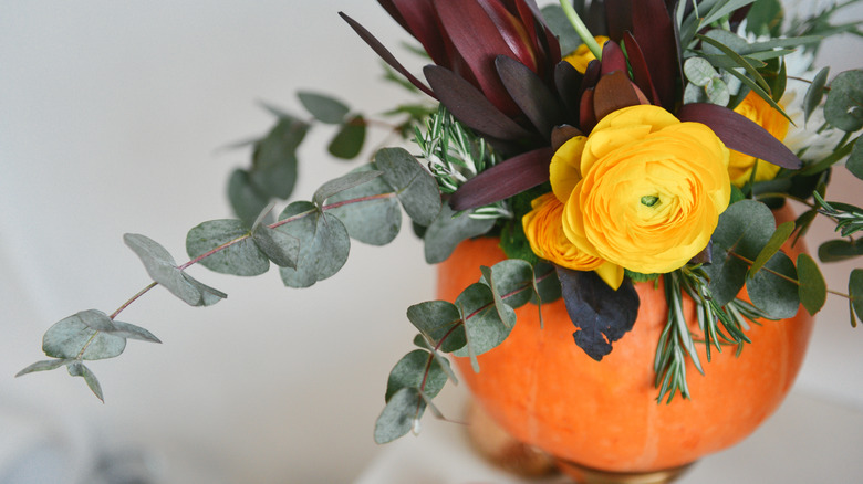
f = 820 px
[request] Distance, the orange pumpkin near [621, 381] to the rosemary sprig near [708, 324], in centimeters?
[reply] Roughly 5.1 cm.
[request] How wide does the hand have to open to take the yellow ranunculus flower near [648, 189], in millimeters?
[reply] 68 mm
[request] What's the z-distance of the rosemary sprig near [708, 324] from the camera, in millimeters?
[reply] It's roughly 387 mm from the lens.
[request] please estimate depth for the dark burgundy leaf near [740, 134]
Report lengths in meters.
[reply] About 0.347 m.
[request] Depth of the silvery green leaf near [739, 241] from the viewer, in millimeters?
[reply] Looks like 367 mm.
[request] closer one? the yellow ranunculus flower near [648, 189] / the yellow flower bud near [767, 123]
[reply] The yellow ranunculus flower is nearer.
